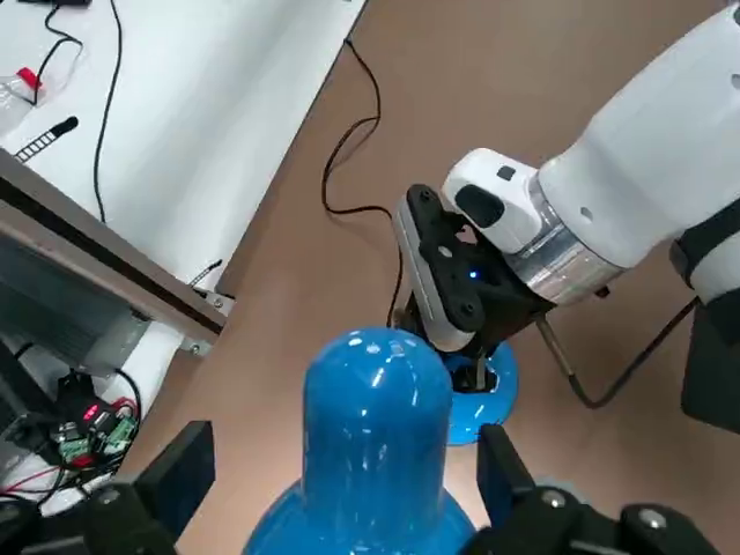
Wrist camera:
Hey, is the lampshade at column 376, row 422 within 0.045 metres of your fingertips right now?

yes

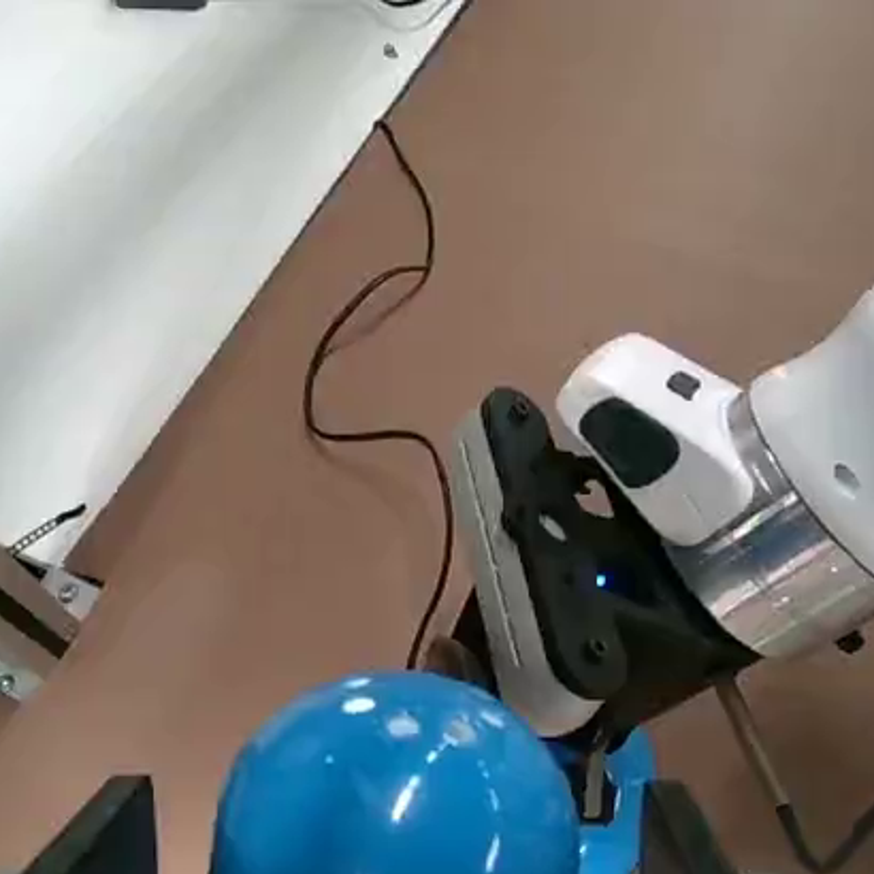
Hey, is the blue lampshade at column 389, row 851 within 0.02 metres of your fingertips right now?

no

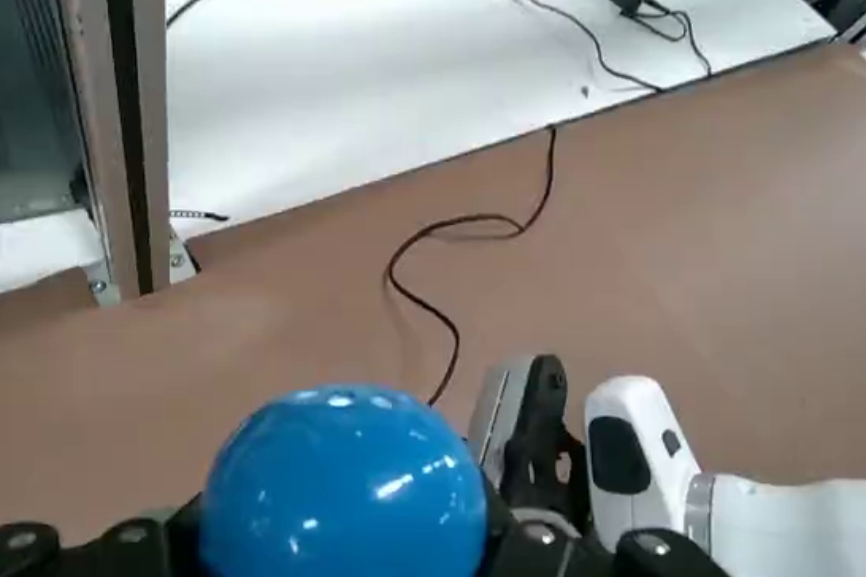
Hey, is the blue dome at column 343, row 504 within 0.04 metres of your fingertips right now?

no

